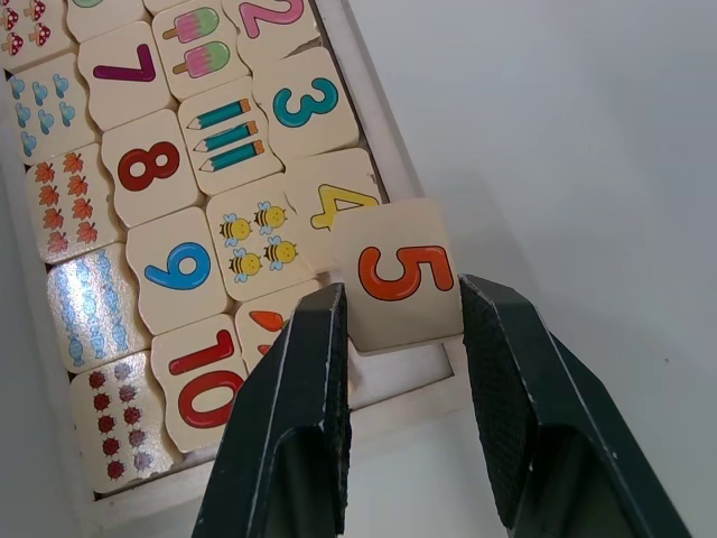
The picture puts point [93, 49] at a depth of 149 millimeters.
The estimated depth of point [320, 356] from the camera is 71 millimeters.
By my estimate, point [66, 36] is 151 millimeters from the camera.
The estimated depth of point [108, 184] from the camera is 141 millimeters.
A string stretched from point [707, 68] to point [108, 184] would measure 192 millimeters.
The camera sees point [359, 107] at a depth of 138 millimeters.
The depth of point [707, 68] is 131 millimeters.
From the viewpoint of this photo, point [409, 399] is 125 millimeters away.
